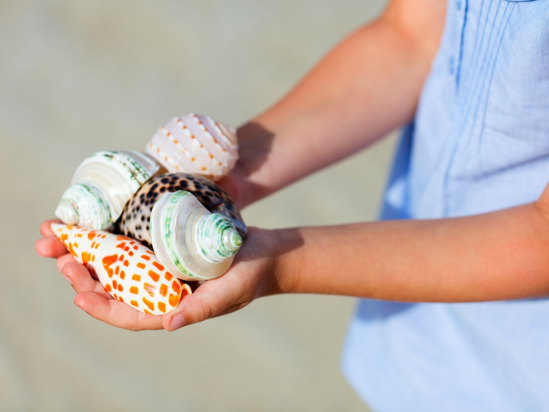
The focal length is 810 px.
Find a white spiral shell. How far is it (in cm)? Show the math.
Location: (104, 188)
Endpoints: (62, 220), (147, 155)
Size in pixels = sqrt((147 - 62)^2 + (220 - 155)^2) = 107 px
Real size ≈ 6.1 cm
Distance = focal length * real size / size in pixels = 810 * 6.1 / 107 = 46.2 cm
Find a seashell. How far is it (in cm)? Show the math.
Location: (123, 268)
Endpoints: (53, 223), (177, 303)
Size in pixels = sqrt((177 - 53)^2 + (303 - 223)^2) = 148 px
Real size ≈ 7.8 cm
Distance = focal length * real size / size in pixels = 810 * 7.8 / 148 = 42.7 cm
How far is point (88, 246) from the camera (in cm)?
44.7
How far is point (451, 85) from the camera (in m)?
0.496
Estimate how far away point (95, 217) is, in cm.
45.9
